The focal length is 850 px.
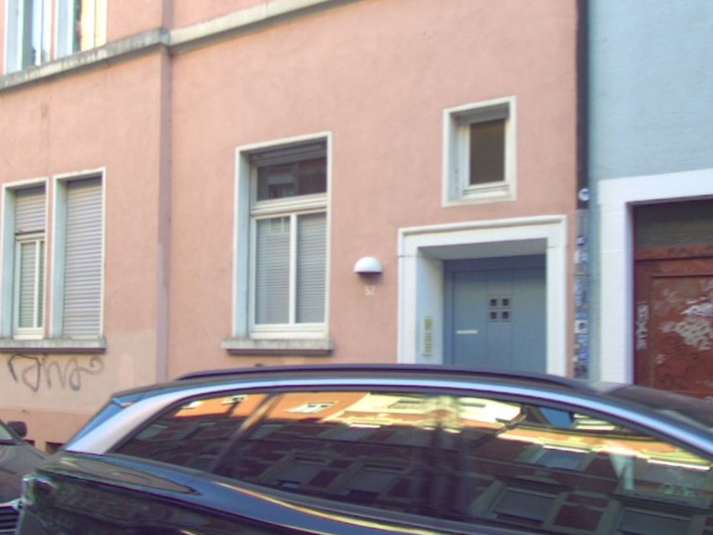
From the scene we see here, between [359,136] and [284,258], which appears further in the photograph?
[284,258]

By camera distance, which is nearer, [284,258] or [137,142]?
[284,258]

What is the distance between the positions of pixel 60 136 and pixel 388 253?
4709 millimetres

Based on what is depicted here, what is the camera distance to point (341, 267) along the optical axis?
7.90 meters

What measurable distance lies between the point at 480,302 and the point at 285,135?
253 cm

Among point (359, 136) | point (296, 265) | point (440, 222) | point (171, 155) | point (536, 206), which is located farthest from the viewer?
point (171, 155)

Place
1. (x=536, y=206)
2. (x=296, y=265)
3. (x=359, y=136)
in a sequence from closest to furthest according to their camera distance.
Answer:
1. (x=536, y=206)
2. (x=359, y=136)
3. (x=296, y=265)

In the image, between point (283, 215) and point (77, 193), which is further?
point (77, 193)

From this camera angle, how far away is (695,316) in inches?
254

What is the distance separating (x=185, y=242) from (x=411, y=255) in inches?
110

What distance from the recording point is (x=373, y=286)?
7.69 m

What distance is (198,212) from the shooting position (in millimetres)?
8958

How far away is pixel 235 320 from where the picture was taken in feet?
28.1

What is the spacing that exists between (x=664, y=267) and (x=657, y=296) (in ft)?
0.71

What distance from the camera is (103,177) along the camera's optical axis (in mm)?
9588

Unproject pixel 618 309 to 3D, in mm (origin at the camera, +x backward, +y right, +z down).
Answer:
(-6496, 1952, 315)

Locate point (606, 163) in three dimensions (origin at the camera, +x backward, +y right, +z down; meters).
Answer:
(-6.68, 1.90, -0.76)

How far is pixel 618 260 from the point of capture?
653cm

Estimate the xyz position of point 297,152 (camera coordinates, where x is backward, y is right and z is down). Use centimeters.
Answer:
(-853, -59, -111)

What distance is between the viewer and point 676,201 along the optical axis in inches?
258

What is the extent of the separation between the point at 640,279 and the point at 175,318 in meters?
4.77

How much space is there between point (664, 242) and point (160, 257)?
16.6 ft

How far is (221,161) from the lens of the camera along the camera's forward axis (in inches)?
347
